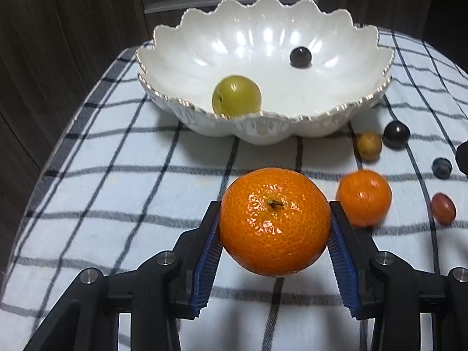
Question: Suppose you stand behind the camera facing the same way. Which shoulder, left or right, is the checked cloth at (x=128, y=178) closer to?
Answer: left

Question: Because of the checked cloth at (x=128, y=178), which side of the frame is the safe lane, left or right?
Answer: right

